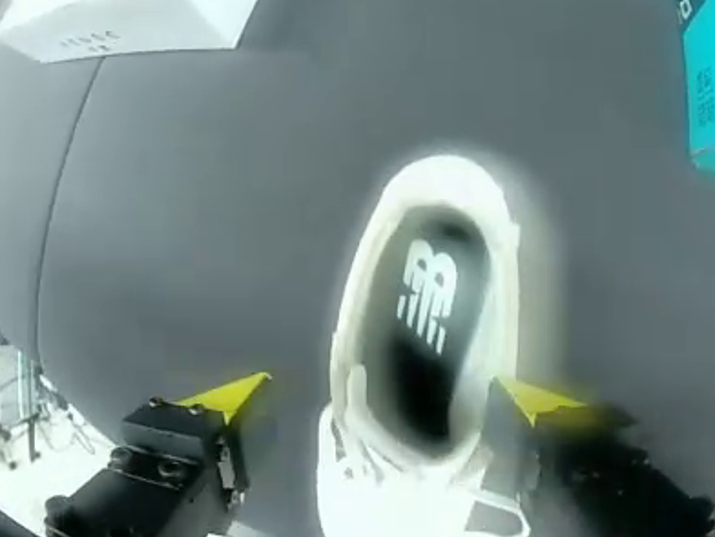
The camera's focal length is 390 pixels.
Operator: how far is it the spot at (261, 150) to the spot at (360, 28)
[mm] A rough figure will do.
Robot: 121 mm
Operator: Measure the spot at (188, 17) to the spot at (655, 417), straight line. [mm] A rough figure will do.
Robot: 465 mm
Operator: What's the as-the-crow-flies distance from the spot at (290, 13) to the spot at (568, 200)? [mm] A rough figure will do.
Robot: 261 mm
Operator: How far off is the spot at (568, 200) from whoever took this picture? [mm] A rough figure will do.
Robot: 224 mm
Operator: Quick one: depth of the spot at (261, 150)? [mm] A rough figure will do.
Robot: 270 mm
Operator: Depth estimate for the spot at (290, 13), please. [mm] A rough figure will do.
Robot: 266 mm
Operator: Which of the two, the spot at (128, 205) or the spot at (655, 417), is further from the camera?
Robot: the spot at (128, 205)
